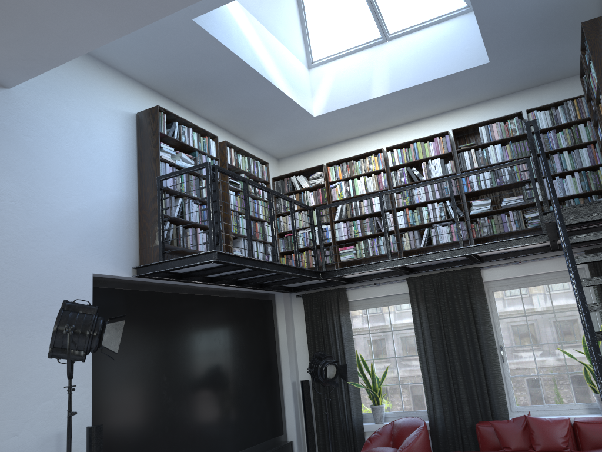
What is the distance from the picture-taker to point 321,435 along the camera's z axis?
6.90 meters

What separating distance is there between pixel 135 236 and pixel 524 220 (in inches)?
175

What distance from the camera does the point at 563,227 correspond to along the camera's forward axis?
3345mm

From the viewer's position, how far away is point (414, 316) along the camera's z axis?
670cm

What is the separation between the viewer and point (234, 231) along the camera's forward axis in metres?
6.13

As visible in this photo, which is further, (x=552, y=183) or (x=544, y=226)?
(x=544, y=226)

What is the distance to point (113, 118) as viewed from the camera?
5104 mm

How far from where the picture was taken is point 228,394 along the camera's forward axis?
6008 millimetres

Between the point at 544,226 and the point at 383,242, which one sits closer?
the point at 544,226

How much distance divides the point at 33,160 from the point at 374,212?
4244 millimetres

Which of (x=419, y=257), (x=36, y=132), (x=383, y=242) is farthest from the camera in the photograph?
(x=383, y=242)

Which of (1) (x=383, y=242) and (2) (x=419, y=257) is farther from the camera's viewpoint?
(1) (x=383, y=242)

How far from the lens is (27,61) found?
380cm

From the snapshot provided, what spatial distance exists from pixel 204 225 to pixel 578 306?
3.63 metres

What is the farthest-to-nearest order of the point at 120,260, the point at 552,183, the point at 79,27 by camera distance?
the point at 120,260
the point at 552,183
the point at 79,27

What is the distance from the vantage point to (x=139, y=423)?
4.75 metres

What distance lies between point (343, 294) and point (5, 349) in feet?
14.5

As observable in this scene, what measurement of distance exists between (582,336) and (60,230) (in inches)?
222

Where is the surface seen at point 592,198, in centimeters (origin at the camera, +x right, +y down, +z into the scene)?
(329, -7, 586)

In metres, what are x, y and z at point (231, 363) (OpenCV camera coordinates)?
(-0.82, 1.88, 6.19)

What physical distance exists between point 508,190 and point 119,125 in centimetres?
465

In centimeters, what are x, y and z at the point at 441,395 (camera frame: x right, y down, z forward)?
(170, 230, 631)

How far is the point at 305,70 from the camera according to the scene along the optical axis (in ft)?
22.6
